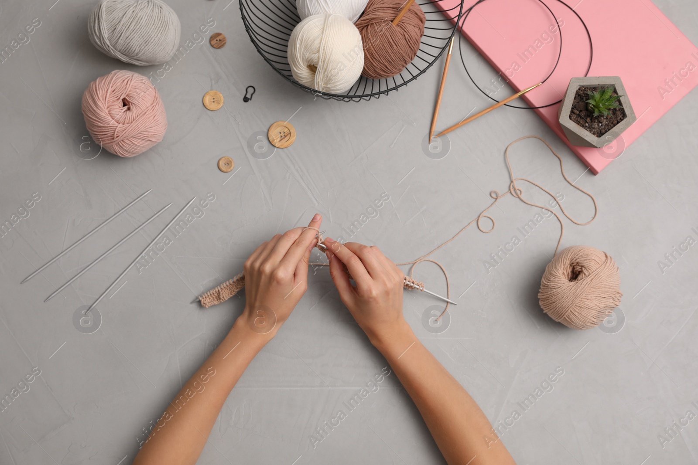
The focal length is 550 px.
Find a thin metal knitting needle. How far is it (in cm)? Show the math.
Pixel: (85, 238)
Edges: (21, 282), (151, 189)
Size in the image = sqrt((151 - 21)**2 + (282 - 189)**2) = 160 px
Actual size ~ 19.6 cm
Distance from the camera = focal length * actual size / size in the image = 550 * 19.6 / 160 = 67.4 cm
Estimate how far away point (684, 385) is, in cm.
69.2
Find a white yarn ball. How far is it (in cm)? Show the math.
Pixel: (326, 53)
Edges: (309, 16), (343, 91)
Size in the image = sqrt((343 - 309)**2 + (91 - 16)**2) = 82 px
Actual size ~ 9.0 cm
Distance from the camera = focal length * actual size / size in the image = 550 * 9.0 / 82 = 60.4 cm
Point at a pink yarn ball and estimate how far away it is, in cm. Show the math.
Pixel: (124, 113)
Edges: (96, 80), (152, 146)
Size in the image = sqrt((152 - 96)**2 + (146 - 80)**2) = 87 px
Actual size ~ 9.9 cm
Distance from the camera = focal length * actual size / size in the image = 550 * 9.9 / 87 = 62.6 cm
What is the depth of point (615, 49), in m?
0.721
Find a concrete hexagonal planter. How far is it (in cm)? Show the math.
Pixel: (579, 131)
Edges: (567, 137), (622, 85)
Size in the image = sqrt((622 - 567)**2 + (137 - 85)**2) = 76 px
Actual size ~ 9.1 cm
Distance from the camera = focal length * actual size / size in the image = 550 * 9.1 / 76 = 65.9 cm
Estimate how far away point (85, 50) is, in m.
0.700
